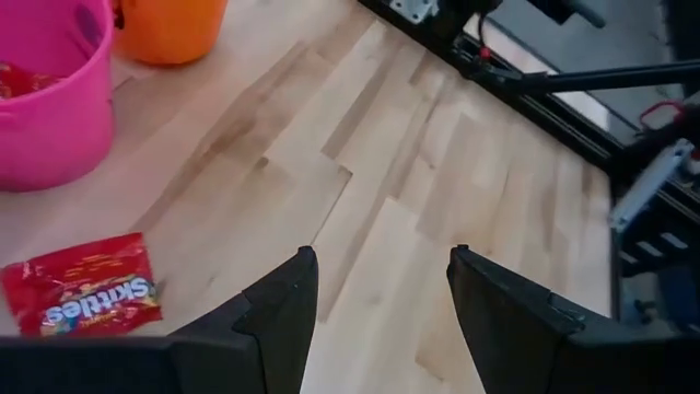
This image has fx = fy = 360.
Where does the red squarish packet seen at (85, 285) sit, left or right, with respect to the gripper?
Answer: Left.
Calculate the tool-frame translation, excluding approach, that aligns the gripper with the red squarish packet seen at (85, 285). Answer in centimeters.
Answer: 19.4 cm left, 8.1 cm down.
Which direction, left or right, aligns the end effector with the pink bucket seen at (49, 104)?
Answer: Left.
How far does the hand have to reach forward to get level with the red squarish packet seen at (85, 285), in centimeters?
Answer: About 10.9 cm.
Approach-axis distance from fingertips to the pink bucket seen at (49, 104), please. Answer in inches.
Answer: About 3.9 in.
